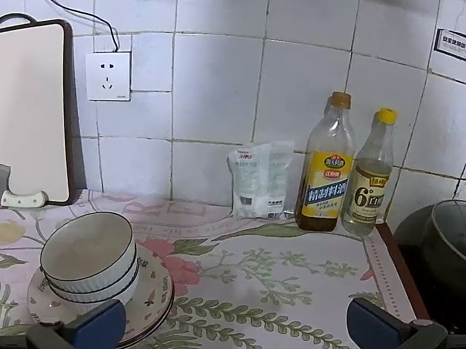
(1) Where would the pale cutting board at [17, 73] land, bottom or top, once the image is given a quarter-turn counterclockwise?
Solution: bottom
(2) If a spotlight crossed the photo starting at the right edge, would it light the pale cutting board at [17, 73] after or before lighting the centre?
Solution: after
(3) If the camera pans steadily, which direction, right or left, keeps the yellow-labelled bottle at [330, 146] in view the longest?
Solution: right
